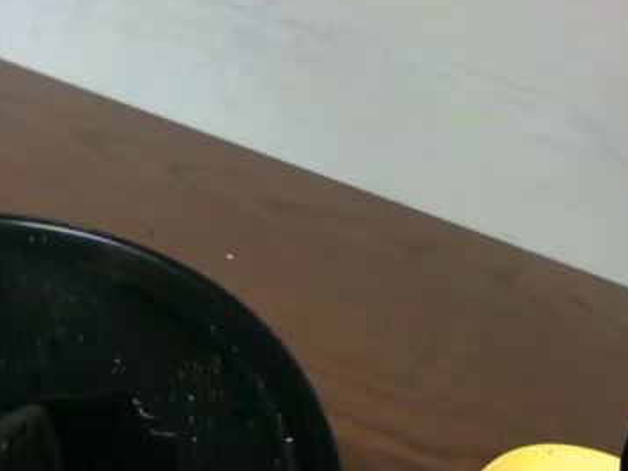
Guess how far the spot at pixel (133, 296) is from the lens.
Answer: 361 mm
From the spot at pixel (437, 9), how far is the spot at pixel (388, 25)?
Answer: 46 mm
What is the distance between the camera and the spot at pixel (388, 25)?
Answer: 526 mm
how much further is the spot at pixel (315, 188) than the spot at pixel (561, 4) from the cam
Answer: 92 mm
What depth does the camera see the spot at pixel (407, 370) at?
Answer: 374 mm
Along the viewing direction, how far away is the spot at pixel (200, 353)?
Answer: 336 mm
